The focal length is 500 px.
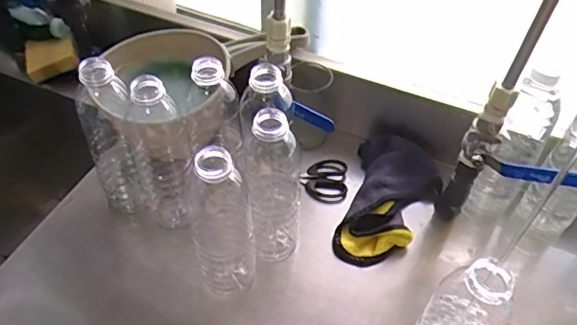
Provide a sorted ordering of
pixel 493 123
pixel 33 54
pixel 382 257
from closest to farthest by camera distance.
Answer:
pixel 493 123
pixel 382 257
pixel 33 54

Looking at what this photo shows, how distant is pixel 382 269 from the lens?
0.60m

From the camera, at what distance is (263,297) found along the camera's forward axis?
0.57 meters

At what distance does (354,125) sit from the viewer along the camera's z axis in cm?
82.7

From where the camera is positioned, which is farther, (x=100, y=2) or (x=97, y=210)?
(x=100, y=2)

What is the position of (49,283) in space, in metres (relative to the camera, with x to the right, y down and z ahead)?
(-0.268, 0.135, 0.564)

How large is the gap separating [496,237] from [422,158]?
0.17 m

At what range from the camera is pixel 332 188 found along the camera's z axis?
66.3 centimetres

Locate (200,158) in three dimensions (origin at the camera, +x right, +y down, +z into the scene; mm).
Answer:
(-75, -3, 431)

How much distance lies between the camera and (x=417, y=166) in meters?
0.65

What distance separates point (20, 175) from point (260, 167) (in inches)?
32.26

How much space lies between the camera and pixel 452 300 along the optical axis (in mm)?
449

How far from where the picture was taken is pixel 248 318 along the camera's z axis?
1.816 feet

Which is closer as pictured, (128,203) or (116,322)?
(116,322)

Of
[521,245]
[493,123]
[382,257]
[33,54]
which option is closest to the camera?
[493,123]

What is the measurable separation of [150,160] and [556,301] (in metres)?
0.56

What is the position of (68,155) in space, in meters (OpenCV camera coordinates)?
(-0.537, -0.016, 1.229)

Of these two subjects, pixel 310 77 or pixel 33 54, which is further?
pixel 33 54

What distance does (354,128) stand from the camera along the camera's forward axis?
0.83m

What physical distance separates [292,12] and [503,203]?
1.313 feet

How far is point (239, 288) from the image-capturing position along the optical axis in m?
0.57

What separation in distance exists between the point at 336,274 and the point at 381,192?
120 millimetres

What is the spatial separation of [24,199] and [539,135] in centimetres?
115.9
